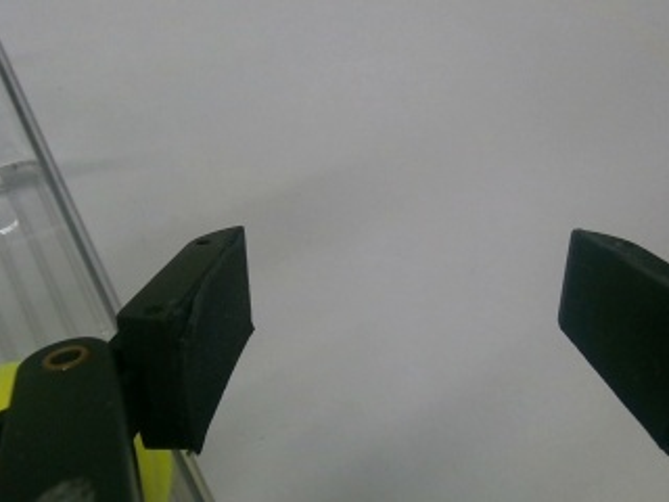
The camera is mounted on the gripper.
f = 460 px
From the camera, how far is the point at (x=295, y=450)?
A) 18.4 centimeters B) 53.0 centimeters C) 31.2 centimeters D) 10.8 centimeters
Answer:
A
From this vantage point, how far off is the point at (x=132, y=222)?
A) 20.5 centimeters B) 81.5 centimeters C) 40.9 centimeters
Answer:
A
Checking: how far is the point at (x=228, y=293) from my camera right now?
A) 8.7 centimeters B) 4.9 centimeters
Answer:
A
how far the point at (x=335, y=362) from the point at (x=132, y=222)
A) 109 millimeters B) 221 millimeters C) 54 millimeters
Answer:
A
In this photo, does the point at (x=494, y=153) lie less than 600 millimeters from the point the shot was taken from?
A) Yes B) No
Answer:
A
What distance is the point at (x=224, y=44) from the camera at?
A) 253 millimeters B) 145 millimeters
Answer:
A
